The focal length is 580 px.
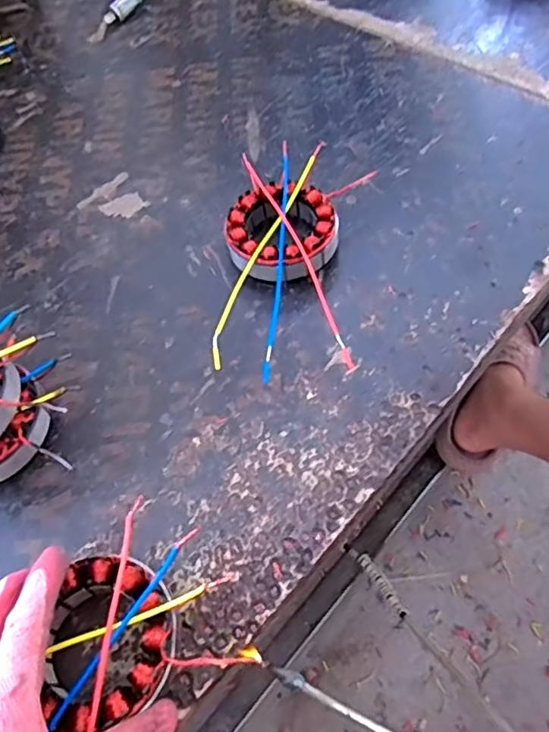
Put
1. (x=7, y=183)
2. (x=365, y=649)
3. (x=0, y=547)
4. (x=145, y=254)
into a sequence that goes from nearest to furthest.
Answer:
1. (x=0, y=547)
2. (x=145, y=254)
3. (x=7, y=183)
4. (x=365, y=649)

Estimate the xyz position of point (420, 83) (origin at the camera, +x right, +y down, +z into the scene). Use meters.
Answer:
(0.142, -0.275, 0.560)

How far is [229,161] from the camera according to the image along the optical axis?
0.523 metres

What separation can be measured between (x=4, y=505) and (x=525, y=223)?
1.414 feet

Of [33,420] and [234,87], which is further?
[234,87]

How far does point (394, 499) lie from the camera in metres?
0.751

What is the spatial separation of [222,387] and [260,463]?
6.4 cm

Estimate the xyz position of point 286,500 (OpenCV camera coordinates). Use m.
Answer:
(0.007, 0.083, 0.356)

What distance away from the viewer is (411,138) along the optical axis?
0.524 m

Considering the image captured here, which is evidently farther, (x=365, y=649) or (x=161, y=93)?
(x=365, y=649)

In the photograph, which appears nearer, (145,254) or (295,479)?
(295,479)

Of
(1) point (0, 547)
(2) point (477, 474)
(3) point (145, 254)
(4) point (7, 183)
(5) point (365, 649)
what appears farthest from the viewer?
(2) point (477, 474)

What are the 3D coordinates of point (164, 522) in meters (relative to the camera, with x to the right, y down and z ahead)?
(-0.068, 0.097, 0.357)

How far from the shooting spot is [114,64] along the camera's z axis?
25.01 inches

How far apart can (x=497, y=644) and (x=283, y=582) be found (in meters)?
0.606

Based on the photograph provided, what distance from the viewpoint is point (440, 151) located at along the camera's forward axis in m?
0.510

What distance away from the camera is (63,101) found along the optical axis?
60.6cm

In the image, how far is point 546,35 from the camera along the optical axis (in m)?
0.586

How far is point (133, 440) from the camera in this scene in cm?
38.8

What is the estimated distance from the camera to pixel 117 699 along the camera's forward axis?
0.283 meters

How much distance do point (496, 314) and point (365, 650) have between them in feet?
1.932

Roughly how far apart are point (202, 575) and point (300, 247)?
231 millimetres

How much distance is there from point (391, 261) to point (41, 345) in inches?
10.86
